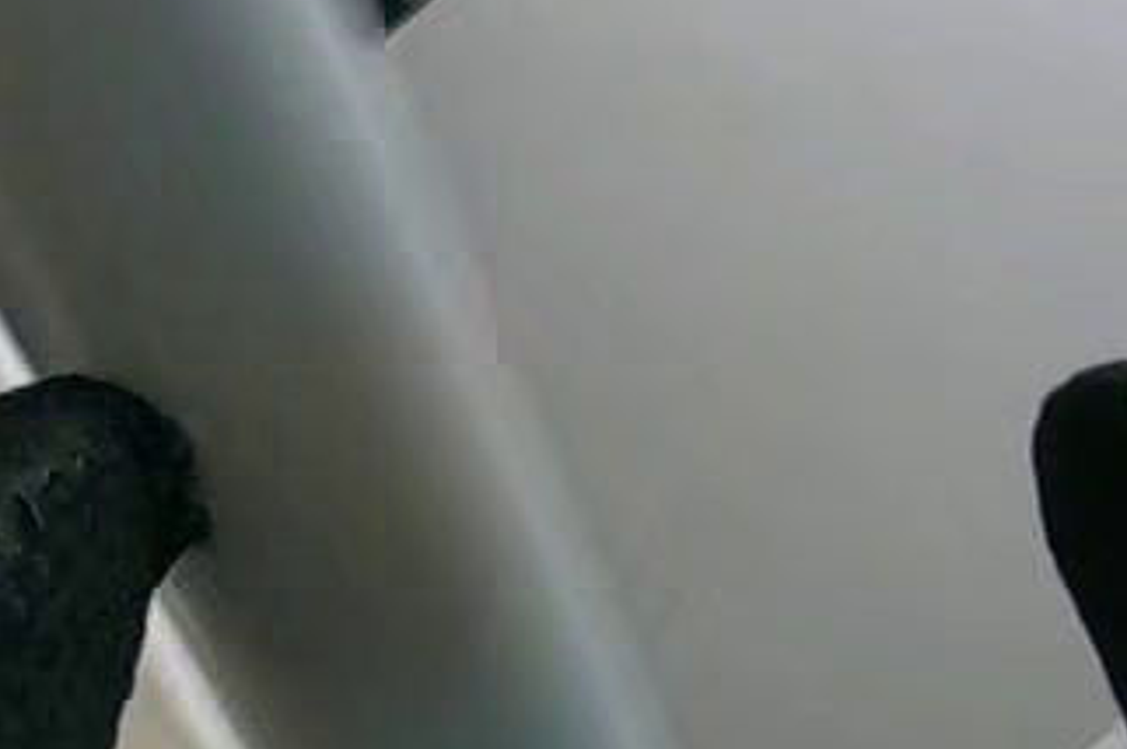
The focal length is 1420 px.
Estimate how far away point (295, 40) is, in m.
0.089
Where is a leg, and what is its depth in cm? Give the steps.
Pixel: (183, 236)
Edges: (88, 367), (429, 195)
Apparent size = √((429 − 88)² + (367 − 195)²) = 382 px
Physical size ≈ 2.6 cm
Distance from the camera = focal length × physical size ÷ apparent size = 1420 × 2.6 ÷ 382 = 9.7 cm
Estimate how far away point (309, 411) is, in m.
0.094
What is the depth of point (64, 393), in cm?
9.1
